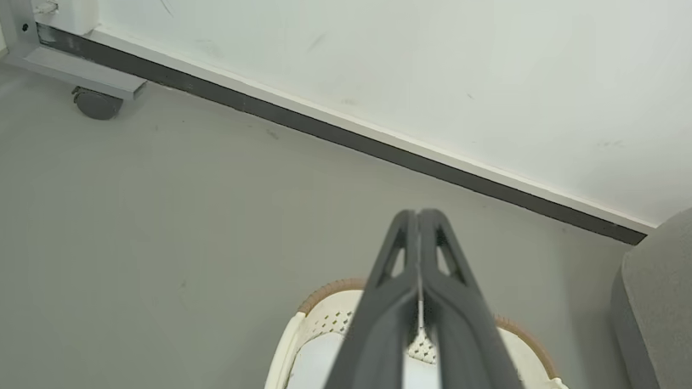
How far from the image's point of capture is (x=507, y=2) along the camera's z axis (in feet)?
1.958

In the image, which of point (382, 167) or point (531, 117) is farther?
point (382, 167)

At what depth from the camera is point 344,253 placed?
0.661 m

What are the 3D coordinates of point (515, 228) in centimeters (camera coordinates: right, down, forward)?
(34.1, 6.8, 80.2)

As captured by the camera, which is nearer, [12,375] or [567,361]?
[12,375]

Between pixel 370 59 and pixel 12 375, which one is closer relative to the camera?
pixel 12 375

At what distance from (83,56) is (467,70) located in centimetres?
66.5

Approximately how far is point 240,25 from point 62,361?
528mm

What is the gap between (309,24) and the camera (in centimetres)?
68.6

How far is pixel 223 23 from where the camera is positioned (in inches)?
28.20

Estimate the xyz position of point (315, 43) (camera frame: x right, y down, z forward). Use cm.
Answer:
(-4.9, -25.3, 70.8)

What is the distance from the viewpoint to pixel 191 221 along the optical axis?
634 millimetres

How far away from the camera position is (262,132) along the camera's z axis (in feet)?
2.626

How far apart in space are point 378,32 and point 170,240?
1.445 ft

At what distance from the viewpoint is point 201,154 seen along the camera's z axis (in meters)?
0.727

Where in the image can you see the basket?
(289,366)

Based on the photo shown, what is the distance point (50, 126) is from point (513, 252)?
2.600ft

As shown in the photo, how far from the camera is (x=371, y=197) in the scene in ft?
2.489
